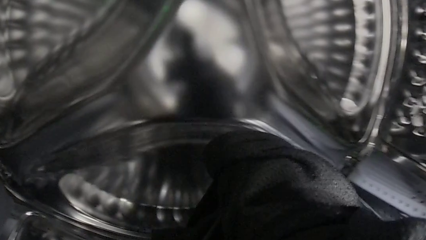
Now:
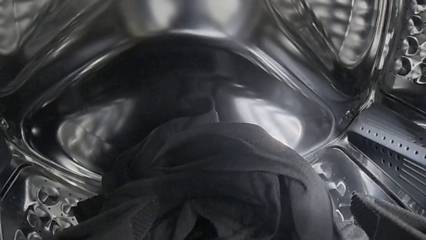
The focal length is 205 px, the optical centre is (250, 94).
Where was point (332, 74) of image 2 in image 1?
[332, 124]
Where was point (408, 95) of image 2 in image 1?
[406, 144]
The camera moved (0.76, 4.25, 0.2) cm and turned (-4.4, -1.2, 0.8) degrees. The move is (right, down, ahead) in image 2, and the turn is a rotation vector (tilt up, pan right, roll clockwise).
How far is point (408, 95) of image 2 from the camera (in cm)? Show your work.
Same point in image 1: (406, 144)
Lens distortion: too large to triangulate
Depth ~ 21.9 cm
